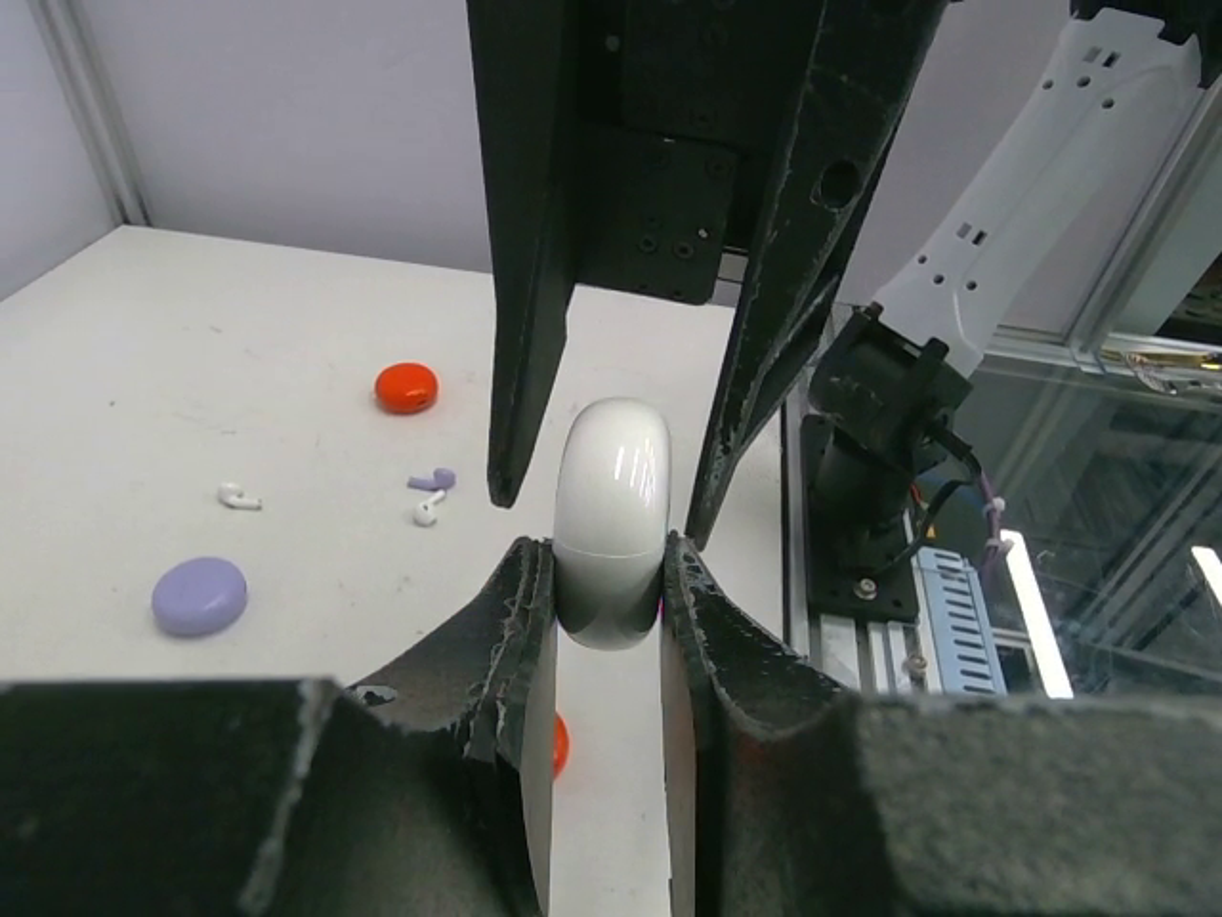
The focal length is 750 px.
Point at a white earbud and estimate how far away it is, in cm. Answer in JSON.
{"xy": [426, 516], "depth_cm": 50.2}
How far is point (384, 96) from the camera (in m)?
0.707
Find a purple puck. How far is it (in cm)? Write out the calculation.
Pixel: (201, 593)
Edges: (199, 558), (199, 635)
Size in the image = 635 - 558 = 77 px
Actual size: about 4.7 cm
Depth = focal length * actual size / size in the image = 750 * 4.7 / 77 = 45.8 cm
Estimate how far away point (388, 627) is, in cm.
44.1
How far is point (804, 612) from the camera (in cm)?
47.5
